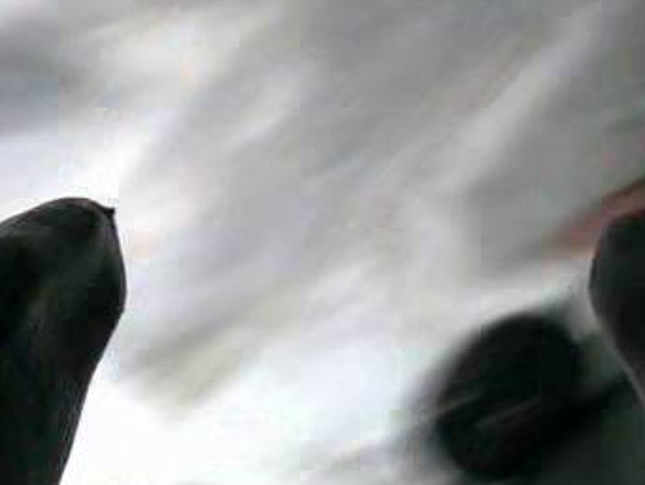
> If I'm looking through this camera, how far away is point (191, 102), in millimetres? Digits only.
843
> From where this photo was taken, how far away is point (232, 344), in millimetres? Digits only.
987
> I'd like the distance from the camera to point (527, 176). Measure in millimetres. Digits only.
1116
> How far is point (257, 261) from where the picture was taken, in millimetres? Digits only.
943
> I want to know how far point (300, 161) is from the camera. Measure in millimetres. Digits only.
911
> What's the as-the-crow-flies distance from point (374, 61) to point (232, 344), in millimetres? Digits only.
399
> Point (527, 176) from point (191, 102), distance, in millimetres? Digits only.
525
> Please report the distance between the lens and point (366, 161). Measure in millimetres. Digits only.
954
